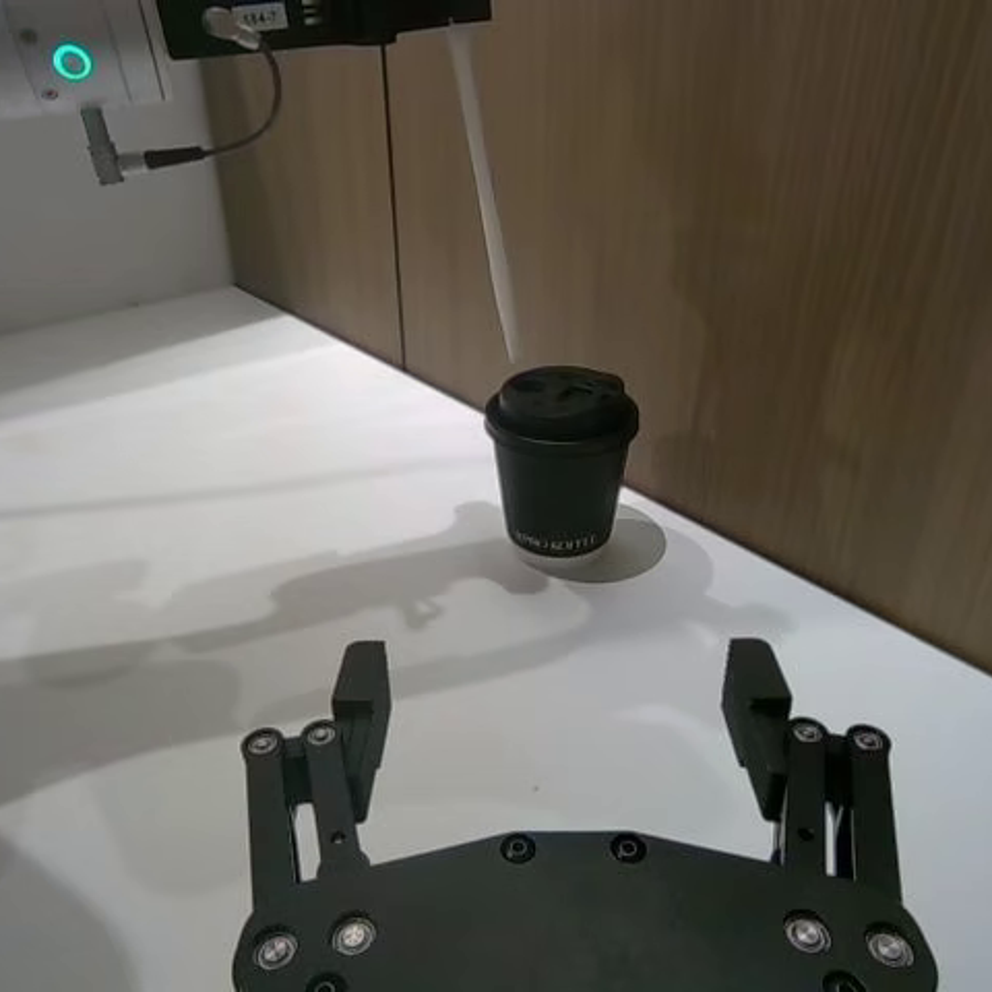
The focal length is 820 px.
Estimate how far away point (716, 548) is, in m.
0.521
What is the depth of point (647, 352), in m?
0.527
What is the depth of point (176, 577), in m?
0.499
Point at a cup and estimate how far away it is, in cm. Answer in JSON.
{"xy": [561, 466], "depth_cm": 44.8}
